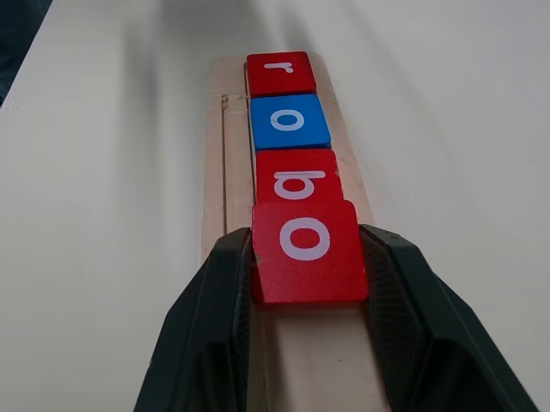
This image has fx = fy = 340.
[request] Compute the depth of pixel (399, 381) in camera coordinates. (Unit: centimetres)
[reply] 7.2 cm
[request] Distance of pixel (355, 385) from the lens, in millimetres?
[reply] 82 mm
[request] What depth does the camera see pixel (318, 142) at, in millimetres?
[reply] 113 mm
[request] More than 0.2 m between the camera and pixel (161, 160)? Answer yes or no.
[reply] No
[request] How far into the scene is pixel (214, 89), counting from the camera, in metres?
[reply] 0.138 m
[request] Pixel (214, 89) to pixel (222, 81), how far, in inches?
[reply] 0.2 in
